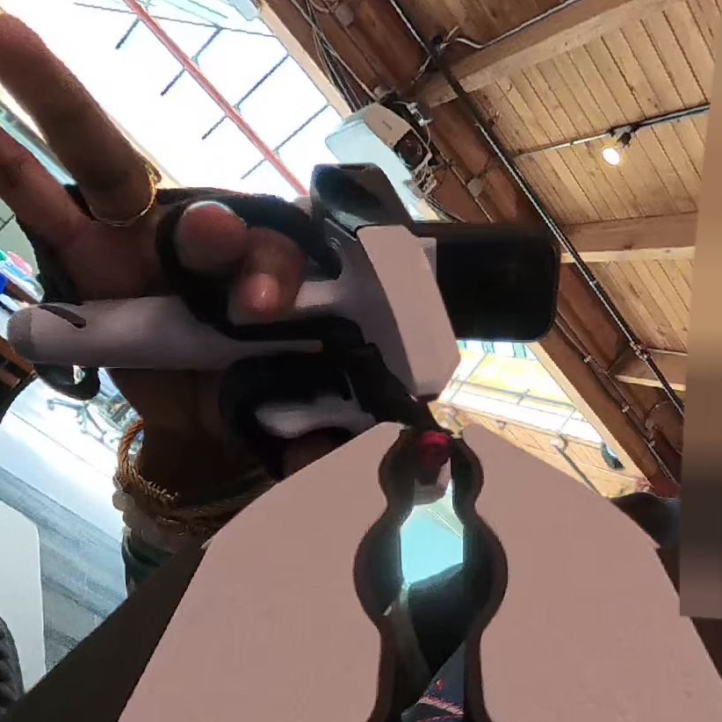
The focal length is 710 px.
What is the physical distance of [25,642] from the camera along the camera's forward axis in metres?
0.44

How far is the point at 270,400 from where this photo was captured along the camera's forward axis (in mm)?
210

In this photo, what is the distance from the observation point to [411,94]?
4.47m

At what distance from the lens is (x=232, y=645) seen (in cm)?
7.8

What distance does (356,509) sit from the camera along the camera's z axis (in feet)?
0.33
